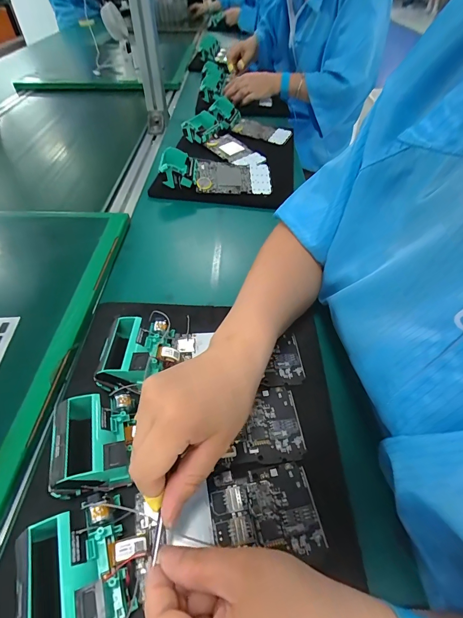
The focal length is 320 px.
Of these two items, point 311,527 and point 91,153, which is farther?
point 91,153

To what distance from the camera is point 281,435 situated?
27.6cm

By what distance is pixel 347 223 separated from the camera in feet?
0.946

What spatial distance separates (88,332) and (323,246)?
26.2cm

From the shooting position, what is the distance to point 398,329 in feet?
0.724

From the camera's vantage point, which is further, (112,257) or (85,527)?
(112,257)

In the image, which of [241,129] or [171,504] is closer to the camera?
[171,504]

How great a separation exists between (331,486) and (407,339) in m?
0.132

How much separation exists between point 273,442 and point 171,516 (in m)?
0.103

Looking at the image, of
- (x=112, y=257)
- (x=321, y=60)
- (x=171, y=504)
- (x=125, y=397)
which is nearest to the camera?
(x=171, y=504)

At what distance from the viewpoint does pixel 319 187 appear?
1.101 ft

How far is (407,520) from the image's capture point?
241 mm

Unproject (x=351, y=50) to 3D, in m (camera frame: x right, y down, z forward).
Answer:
(0.260, -0.559, 0.699)

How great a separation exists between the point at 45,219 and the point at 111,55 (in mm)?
687

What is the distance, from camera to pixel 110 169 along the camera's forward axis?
115.6cm

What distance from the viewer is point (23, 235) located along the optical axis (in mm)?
455

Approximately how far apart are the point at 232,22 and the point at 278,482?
1.548 m

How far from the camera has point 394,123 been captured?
9.13 inches

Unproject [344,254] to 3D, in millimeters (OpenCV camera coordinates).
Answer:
(105, -50, 301)

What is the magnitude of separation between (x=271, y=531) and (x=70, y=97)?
3.524 feet

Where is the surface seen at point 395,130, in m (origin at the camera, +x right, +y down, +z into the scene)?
(0.118, -0.128, 0.232)

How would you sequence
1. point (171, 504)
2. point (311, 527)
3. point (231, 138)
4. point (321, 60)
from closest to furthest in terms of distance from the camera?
point (171, 504) < point (311, 527) < point (231, 138) < point (321, 60)

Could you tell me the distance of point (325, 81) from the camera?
74.9 cm
